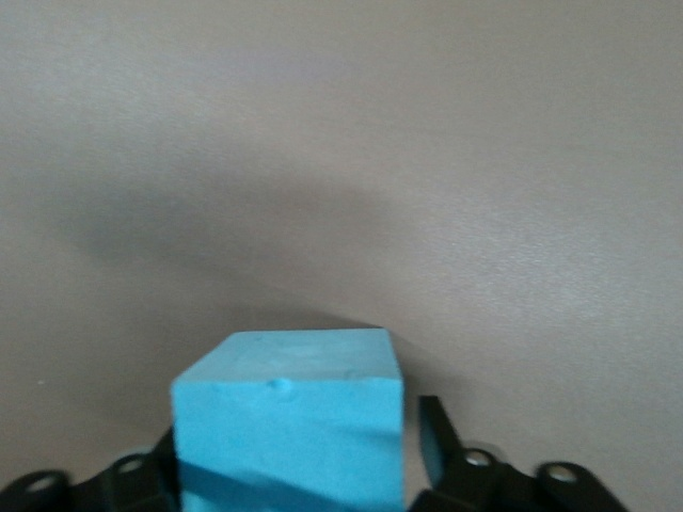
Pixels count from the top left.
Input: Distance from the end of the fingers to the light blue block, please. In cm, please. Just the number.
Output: 6.2
